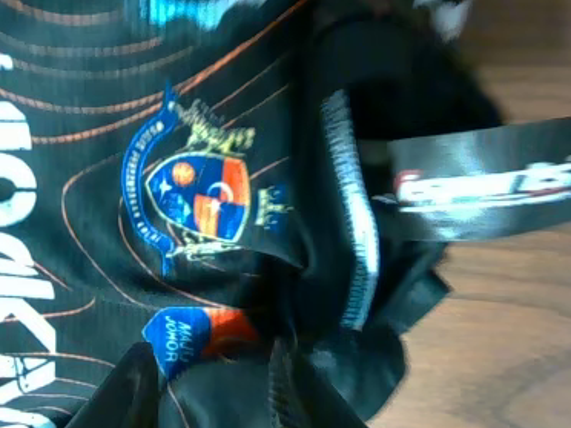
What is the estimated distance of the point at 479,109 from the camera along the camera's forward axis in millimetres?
125

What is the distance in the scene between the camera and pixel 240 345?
0.152 metres

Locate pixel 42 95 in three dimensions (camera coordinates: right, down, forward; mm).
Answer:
(-63, -31, 121)

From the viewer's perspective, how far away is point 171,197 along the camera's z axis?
0.432ft

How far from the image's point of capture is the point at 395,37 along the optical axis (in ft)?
0.400

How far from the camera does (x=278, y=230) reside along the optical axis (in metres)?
0.134

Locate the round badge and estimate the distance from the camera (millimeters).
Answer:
(207, 186), 130 millimeters

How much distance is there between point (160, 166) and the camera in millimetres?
130

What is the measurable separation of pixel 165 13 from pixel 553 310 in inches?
6.38

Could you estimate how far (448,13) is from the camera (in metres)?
0.130

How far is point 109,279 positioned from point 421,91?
9.9 cm

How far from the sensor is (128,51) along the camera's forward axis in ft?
0.392

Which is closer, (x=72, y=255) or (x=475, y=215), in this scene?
(x=475, y=215)

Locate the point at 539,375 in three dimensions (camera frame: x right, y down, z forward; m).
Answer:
(0.091, 0.059, 0.198)

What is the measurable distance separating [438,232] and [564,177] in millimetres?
27

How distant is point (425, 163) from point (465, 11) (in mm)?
61

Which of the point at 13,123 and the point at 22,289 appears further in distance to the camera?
the point at 22,289

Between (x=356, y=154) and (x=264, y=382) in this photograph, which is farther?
(x=264, y=382)
